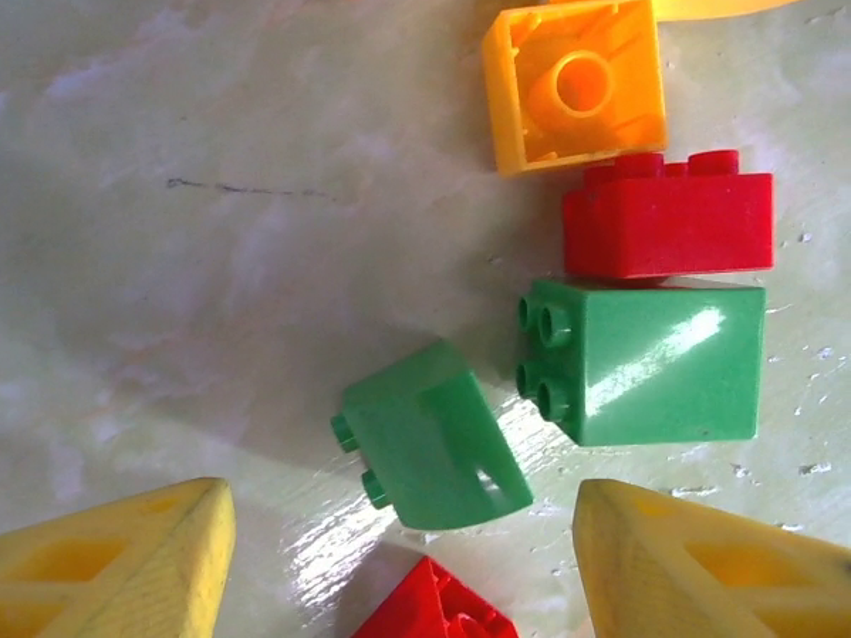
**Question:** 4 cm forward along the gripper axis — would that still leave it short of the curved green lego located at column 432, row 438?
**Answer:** no

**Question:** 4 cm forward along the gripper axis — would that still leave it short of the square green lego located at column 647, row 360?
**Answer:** no

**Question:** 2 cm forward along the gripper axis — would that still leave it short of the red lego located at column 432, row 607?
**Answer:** no

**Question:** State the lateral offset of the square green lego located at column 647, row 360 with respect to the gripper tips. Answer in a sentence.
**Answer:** To be in line with the square green lego located at column 647, row 360, the fingertips should slide 0.048 m right.

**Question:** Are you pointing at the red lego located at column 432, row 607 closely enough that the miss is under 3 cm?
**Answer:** no

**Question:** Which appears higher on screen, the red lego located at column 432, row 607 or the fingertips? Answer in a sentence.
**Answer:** In the picture, the fingertips appear higher than the red lego located at column 432, row 607.

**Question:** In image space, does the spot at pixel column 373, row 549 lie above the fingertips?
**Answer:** No.

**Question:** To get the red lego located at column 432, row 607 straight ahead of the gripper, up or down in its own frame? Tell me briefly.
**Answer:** It's down.

